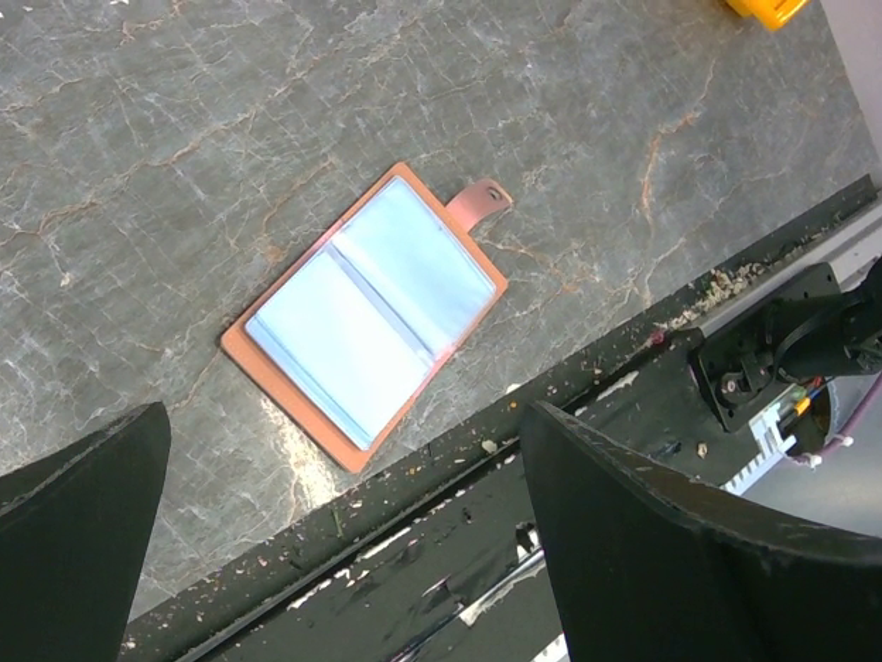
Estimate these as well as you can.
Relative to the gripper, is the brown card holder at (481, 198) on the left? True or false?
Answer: False
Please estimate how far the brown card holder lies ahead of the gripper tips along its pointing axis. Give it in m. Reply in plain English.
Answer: I'd say 0.231 meters.
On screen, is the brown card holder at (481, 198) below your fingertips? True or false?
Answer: False.
